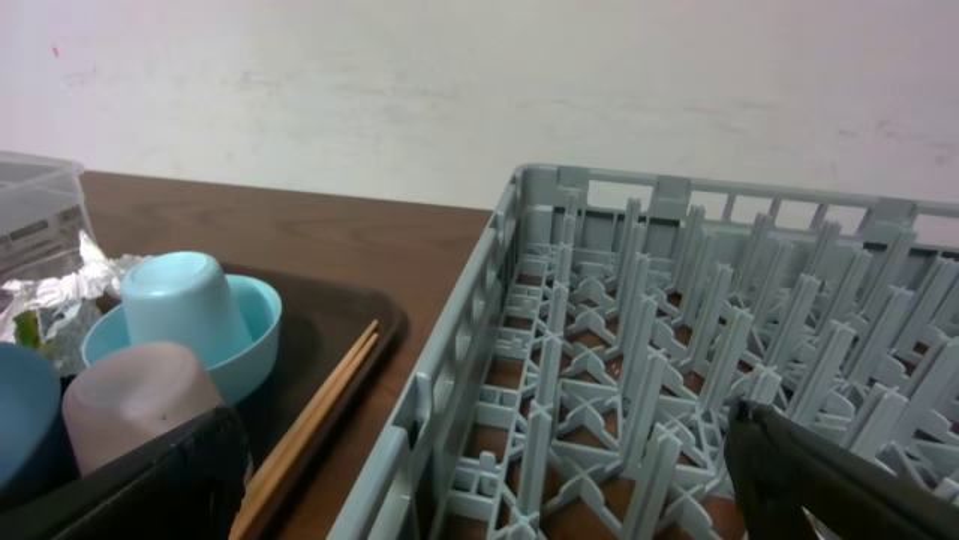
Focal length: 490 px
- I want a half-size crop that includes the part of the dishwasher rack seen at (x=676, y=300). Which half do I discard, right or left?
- left
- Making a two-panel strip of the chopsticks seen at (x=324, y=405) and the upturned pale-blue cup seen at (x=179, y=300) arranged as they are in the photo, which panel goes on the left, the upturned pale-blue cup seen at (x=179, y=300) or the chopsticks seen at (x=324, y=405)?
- the upturned pale-blue cup
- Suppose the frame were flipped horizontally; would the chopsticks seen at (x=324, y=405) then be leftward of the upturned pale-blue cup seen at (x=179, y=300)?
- yes
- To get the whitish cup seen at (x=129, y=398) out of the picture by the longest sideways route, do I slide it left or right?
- right
